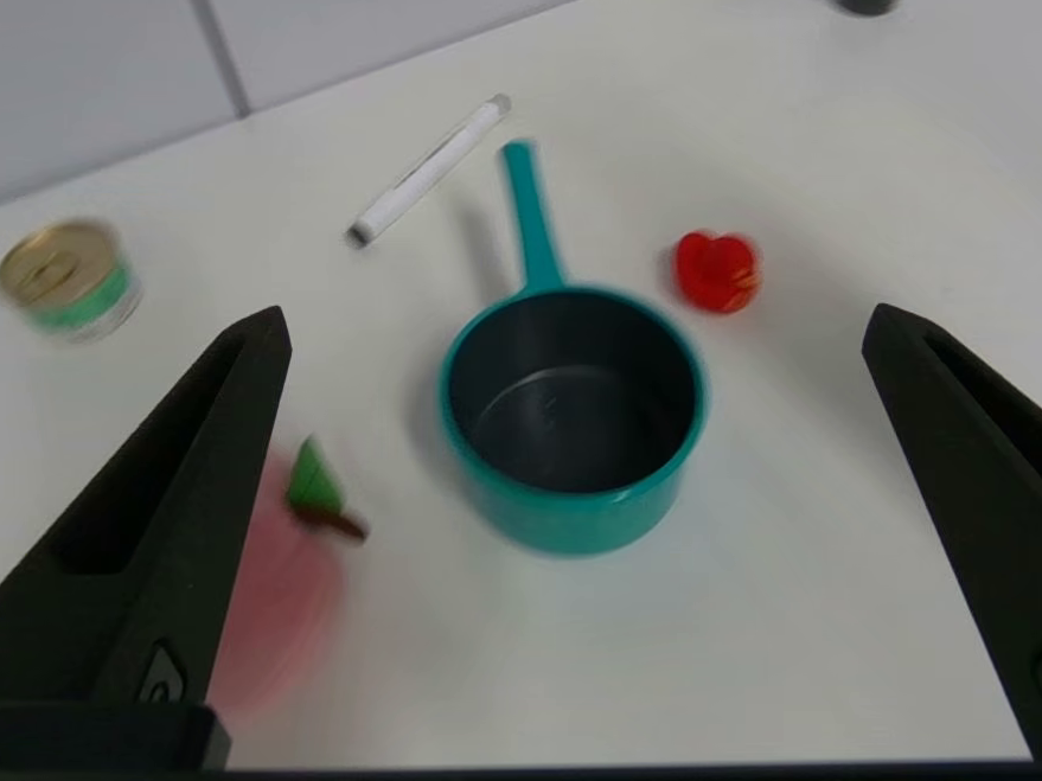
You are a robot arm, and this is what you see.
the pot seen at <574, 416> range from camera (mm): 376
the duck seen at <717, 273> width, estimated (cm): 5
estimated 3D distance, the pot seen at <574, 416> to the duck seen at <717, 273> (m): 0.11
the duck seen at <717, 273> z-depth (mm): 396
